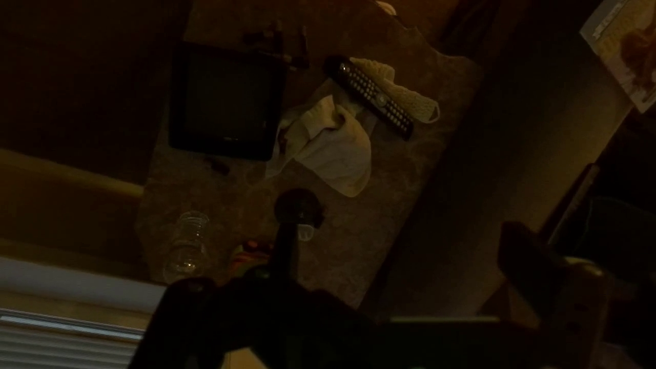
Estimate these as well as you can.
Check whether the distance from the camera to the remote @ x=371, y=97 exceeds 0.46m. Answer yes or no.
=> yes
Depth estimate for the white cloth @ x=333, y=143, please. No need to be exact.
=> The range from the camera to the white cloth @ x=333, y=143 is 67cm.
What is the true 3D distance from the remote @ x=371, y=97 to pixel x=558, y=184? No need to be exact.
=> As the crow flies, the remote @ x=371, y=97 to pixel x=558, y=184 is 38cm.
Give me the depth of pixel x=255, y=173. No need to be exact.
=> From the viewpoint of this photo, pixel x=255, y=173 is 73cm away.
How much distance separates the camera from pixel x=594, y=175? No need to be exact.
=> Pixel x=594, y=175 is at a depth of 71cm.
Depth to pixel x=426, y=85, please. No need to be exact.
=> The estimated depth of pixel x=426, y=85 from the camera is 71cm.
